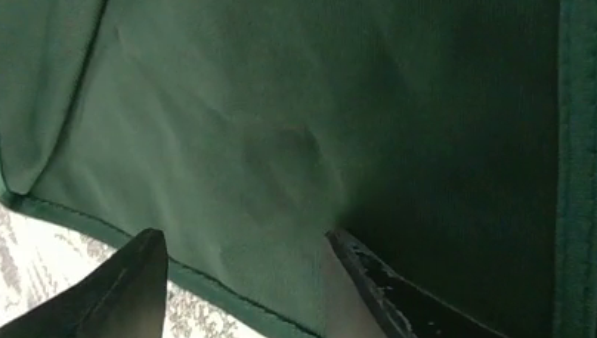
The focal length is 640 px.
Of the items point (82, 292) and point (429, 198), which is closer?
point (82, 292)

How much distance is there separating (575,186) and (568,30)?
2.4 cm

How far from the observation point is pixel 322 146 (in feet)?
0.459

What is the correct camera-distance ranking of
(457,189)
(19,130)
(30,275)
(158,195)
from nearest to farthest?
(457,189), (158,195), (19,130), (30,275)

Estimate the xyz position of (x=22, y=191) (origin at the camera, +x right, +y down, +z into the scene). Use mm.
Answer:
(-122, 10, 273)

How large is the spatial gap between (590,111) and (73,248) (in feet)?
0.852

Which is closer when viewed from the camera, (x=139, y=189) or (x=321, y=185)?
(x=321, y=185)

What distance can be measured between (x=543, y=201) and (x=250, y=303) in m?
0.100

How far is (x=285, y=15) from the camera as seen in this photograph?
133 mm

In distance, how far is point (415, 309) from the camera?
96 mm

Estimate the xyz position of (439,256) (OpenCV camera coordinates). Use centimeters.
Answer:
(2.7, 1.7, 12.8)

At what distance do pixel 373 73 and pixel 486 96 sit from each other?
2.4 cm

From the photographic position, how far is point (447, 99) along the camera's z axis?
0.112 metres

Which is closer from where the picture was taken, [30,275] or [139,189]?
[139,189]

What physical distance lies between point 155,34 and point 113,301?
0.094 metres

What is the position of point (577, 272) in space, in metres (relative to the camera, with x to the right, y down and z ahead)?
(0.044, 0.017, 0.106)

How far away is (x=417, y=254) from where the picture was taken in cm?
13.2

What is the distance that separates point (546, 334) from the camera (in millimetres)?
116

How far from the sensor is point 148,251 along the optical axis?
123mm

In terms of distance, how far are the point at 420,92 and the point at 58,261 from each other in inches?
10.39

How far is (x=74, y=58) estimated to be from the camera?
0.207 m

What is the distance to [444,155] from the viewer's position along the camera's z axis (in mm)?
117

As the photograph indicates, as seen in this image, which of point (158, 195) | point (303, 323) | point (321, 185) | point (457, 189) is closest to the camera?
point (457, 189)
